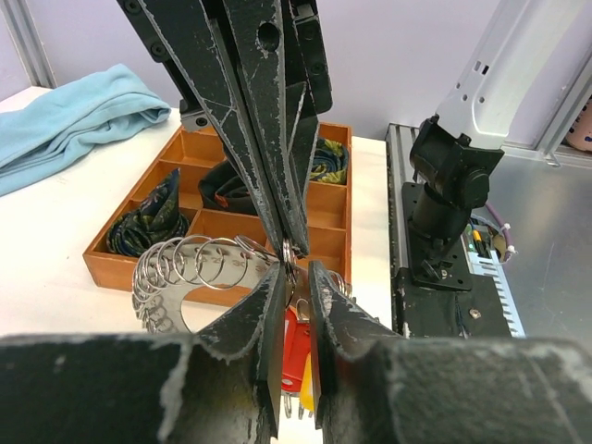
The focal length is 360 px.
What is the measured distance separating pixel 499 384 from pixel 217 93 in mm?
121

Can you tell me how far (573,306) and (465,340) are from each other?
48.1cm

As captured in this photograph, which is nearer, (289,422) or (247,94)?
(247,94)

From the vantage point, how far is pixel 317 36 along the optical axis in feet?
0.508

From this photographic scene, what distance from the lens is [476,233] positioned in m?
0.489

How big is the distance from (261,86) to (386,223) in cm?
39.4

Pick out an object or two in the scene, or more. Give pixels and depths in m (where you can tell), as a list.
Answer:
- red key (294, 338)
- tray (111, 268): 0.349 m

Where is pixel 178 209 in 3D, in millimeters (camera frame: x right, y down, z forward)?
(-138, -13, 405)

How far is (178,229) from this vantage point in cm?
37.3

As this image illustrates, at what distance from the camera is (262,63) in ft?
0.404

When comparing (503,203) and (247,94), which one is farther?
(503,203)

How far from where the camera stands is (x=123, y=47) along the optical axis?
68.5cm

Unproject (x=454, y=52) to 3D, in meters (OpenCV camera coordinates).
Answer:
(0.262, -0.289, 0.612)

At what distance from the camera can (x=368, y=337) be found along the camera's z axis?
7.5 centimetres

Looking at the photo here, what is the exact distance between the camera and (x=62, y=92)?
564mm

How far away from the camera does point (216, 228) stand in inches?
16.38

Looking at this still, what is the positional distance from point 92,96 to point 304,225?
575 millimetres

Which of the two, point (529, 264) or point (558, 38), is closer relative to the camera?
point (558, 38)
